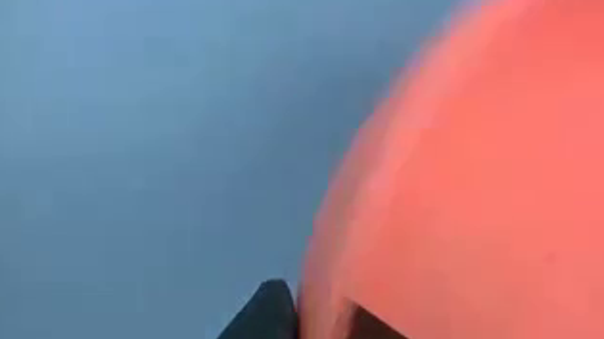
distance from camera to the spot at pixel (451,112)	11.4cm
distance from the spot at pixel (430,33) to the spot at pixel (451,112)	11.0cm
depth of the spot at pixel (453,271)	12.1cm
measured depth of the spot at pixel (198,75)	19.6cm
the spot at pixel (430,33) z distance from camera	21.6cm
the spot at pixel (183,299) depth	19.7cm
